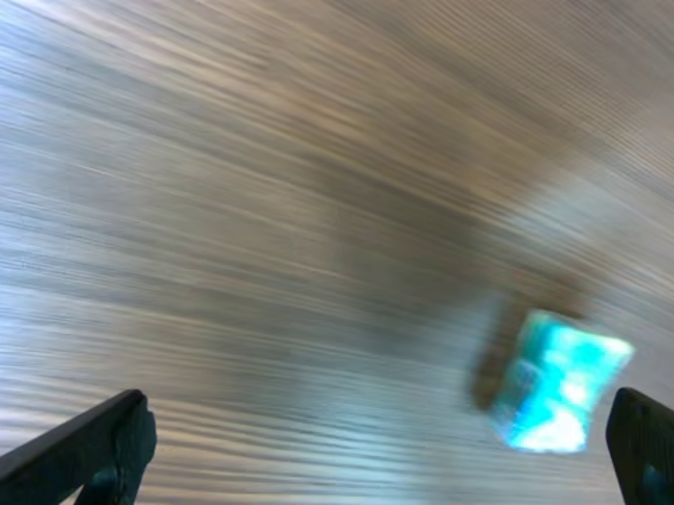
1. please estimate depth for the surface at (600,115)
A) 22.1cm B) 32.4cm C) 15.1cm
A
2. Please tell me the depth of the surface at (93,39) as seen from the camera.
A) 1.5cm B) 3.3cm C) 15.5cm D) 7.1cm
C
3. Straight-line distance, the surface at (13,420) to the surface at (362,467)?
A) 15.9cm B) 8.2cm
A
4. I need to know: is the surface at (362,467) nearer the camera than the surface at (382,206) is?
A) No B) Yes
A
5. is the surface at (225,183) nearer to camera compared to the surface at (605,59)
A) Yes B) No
A
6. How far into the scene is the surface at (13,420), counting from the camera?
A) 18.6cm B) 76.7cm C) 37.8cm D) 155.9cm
A
